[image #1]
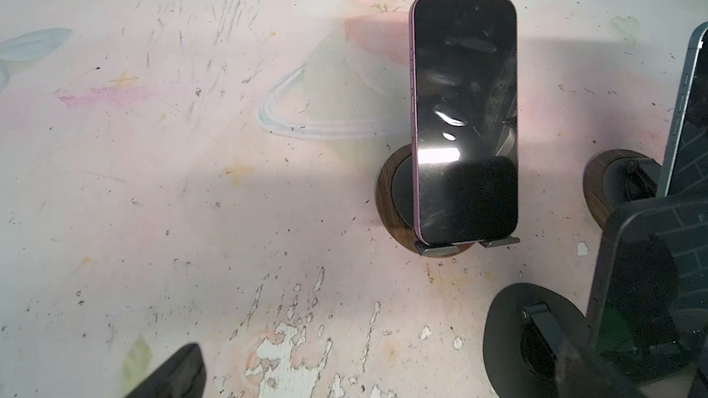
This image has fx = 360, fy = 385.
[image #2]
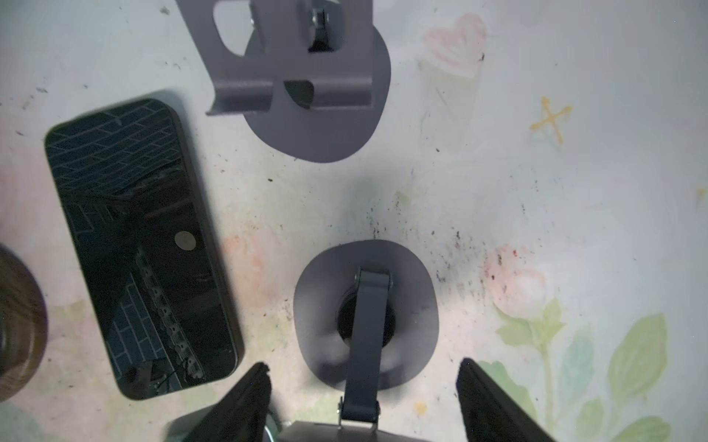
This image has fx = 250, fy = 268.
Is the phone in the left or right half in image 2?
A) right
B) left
B

